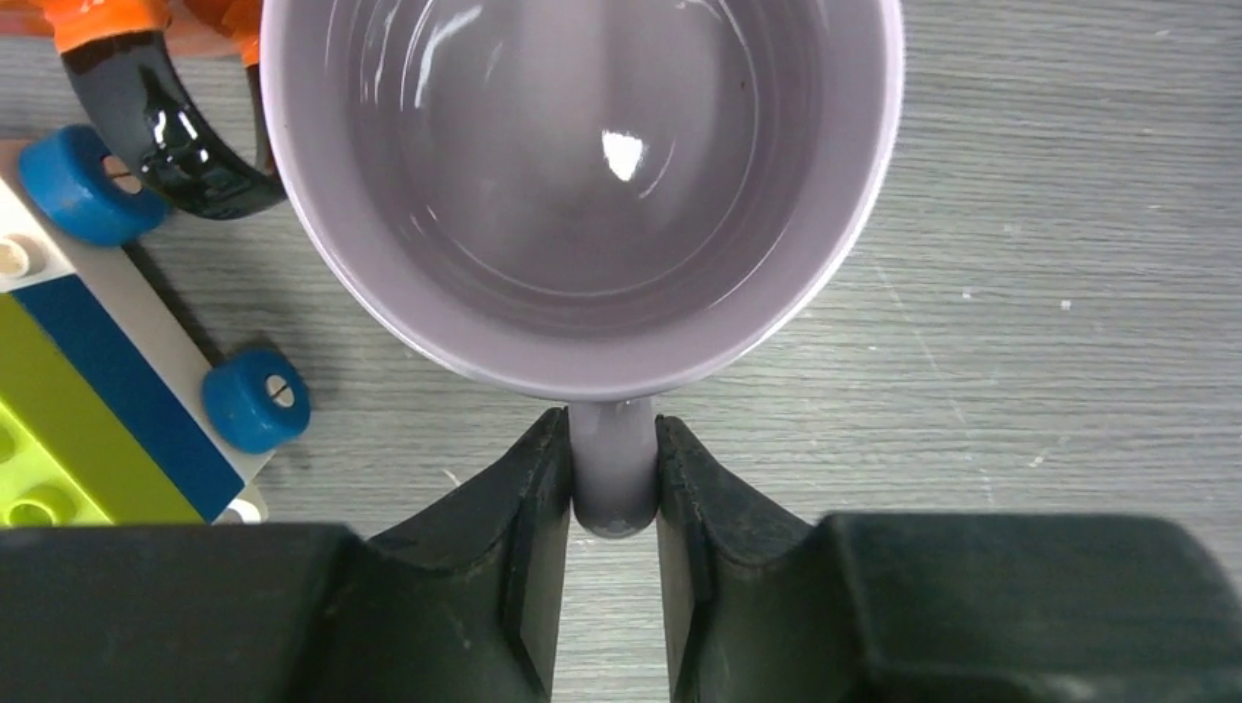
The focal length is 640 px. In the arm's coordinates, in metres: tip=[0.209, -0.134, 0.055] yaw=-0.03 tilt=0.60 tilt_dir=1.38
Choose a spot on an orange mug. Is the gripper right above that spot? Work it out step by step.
Orange mug: at (117, 37)
Spot straight below the gripper: (610, 431)
Gap right in the image ~ -0.075 m
Gap up in the image ~ 0.078 m
Image right, in the arm's axes = (cos(yaw), sin(yaw)) = (cos(-0.03), sin(-0.03)) = (1.000, -0.030)
Image up, in the arm's axes = (-sin(yaw), cos(yaw)) = (0.030, 1.000)
Move = gap right * image right + gap up * image up = -0.075 * (1.000, -0.030) + 0.078 * (0.030, 1.000) = (-0.073, 0.080) m
New position = tip + move = (0.209, -0.134) + (-0.073, 0.080) = (0.136, -0.054) m
Length of the move = sqrt((-0.073)**2 + 0.080**2) = 0.108 m
Lined up (within 0.02 m)? 0.108 >= 0.02, so no
